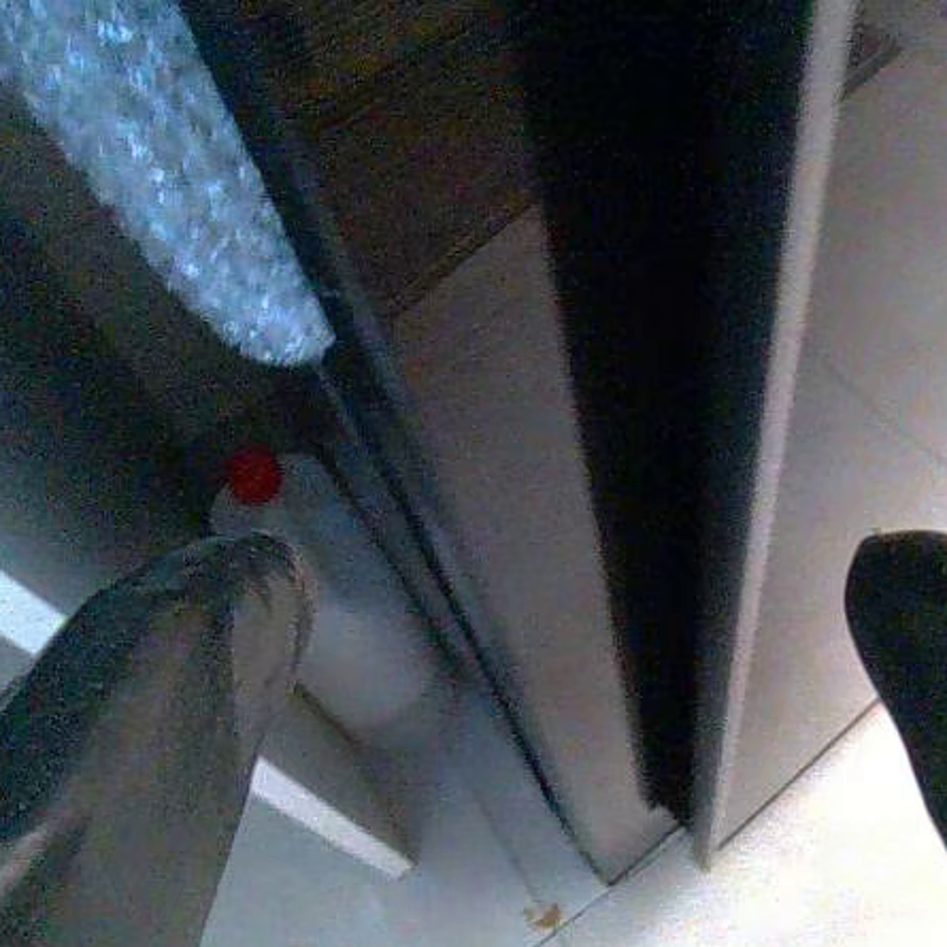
The real-world width of the red cap is close to 3.5cm.
Looking through the camera, the red cap is about 56.0cm away.
